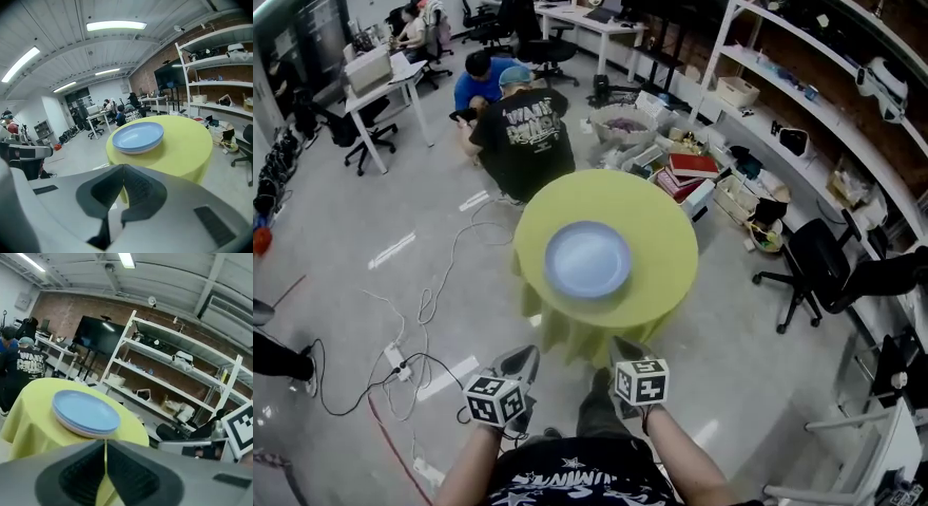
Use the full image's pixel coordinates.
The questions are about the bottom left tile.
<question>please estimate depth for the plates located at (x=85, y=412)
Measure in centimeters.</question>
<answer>43.0</answer>
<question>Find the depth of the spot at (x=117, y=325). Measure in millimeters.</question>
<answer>2358</answer>
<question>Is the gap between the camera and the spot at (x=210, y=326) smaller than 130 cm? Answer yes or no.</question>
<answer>No</answer>
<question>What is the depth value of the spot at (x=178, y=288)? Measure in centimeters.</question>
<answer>206.5</answer>
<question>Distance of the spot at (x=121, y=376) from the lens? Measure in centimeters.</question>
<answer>272.9</answer>
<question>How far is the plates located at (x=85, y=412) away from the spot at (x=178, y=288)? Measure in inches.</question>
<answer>111.5</answer>
